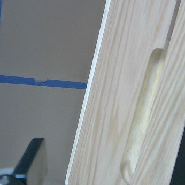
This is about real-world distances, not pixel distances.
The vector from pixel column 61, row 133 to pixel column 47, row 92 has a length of 0.066 m.
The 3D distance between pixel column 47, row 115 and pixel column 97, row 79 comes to 0.089 m.
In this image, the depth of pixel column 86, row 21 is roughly 0.338 m.
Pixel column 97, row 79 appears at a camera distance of 0.328 m.
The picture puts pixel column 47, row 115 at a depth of 0.355 m.
